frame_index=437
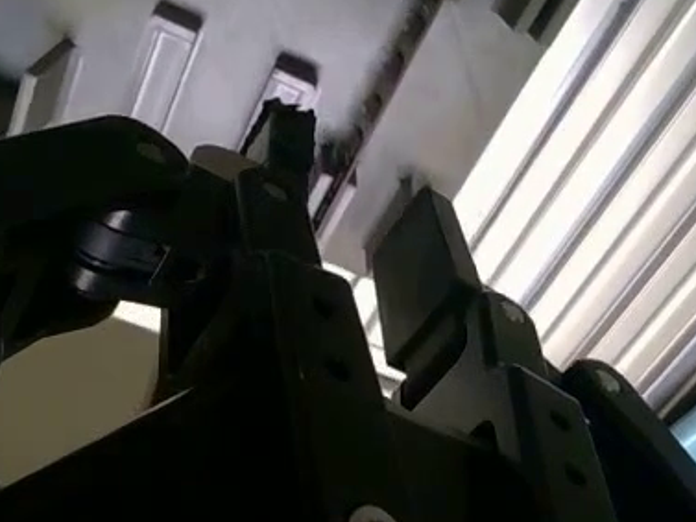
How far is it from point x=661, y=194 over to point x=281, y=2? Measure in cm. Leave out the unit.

17.8

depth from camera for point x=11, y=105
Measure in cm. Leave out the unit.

26.0

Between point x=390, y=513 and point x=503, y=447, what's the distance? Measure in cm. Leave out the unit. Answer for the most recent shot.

2.7

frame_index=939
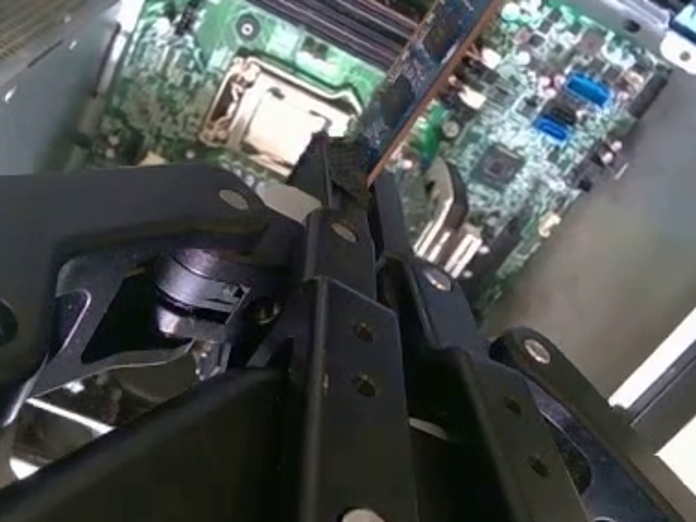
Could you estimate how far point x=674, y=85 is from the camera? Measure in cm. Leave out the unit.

35.5

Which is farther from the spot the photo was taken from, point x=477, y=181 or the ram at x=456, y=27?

point x=477, y=181

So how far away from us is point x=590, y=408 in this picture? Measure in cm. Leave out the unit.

10.9

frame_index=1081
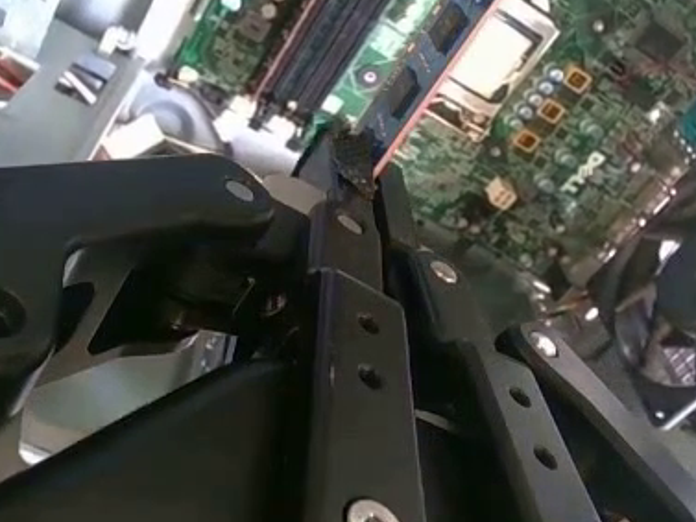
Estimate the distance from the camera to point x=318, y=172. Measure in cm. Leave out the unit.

14.9

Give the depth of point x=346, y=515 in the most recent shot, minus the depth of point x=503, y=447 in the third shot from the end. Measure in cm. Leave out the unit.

-2.6

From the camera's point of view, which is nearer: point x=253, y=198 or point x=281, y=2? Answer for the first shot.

point x=253, y=198

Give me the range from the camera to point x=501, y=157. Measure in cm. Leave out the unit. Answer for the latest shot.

36.8

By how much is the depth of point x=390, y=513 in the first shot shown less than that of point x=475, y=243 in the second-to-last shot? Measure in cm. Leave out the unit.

32.9

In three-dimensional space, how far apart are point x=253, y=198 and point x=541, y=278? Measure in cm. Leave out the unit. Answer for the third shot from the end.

24.6

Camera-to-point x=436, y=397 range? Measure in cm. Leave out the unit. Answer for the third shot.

10.2

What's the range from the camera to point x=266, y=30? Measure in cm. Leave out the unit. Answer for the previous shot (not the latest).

35.0

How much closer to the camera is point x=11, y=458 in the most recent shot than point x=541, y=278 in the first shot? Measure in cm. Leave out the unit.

26.4

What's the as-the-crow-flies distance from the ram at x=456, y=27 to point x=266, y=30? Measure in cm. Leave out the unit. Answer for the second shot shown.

22.9

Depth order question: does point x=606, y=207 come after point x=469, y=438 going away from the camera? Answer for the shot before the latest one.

Yes

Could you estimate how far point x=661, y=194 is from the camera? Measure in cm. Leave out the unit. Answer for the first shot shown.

31.1

